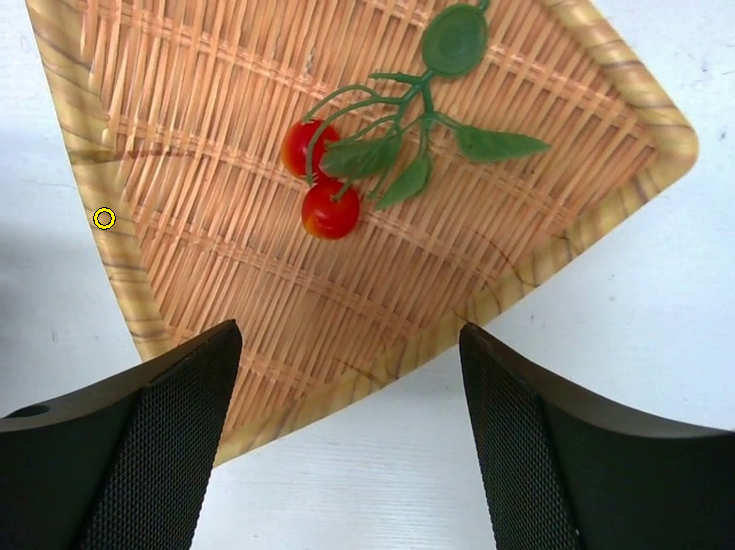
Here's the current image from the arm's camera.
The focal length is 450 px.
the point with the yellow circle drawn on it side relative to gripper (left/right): left
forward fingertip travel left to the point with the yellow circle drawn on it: 2 inches
